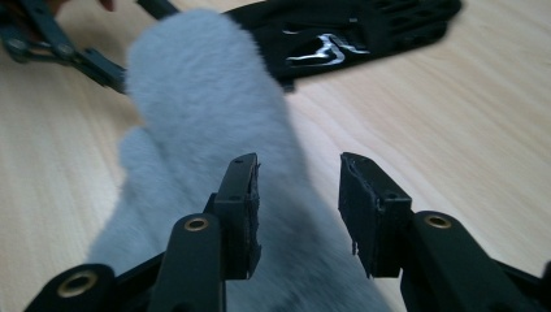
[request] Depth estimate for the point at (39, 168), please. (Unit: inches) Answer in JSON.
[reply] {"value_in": 8.0}
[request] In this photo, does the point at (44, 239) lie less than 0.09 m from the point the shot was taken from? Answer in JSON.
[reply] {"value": false}
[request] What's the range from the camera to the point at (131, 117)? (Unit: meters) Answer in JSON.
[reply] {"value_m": 0.221}
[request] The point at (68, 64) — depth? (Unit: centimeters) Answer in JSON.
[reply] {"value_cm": 18.6}
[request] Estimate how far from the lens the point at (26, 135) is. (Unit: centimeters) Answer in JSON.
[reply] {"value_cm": 21.5}
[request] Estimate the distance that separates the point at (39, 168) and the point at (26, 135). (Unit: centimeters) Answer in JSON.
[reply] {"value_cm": 3.4}
